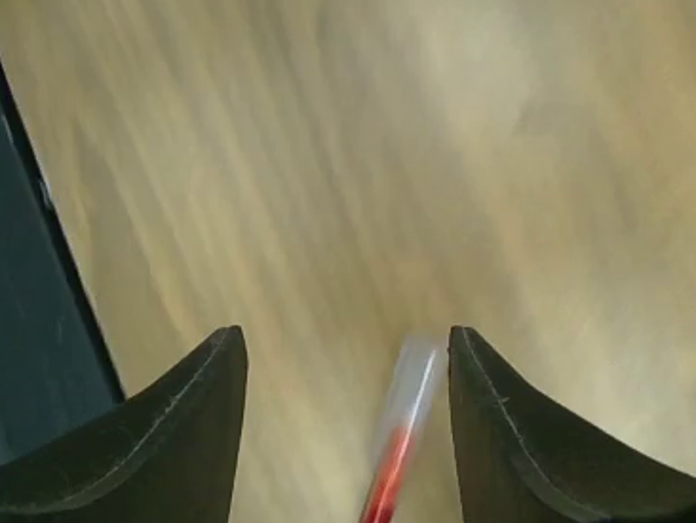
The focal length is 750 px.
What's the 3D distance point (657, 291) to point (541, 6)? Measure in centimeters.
About 10.1 cm.
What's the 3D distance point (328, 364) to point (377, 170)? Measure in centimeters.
About 6.7 cm.
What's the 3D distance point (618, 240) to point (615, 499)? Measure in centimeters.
About 19.0 cm.
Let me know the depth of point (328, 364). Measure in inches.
About 10.0 in.
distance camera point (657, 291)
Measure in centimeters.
About 24.3 cm.
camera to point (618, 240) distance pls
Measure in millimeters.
About 243 mm.
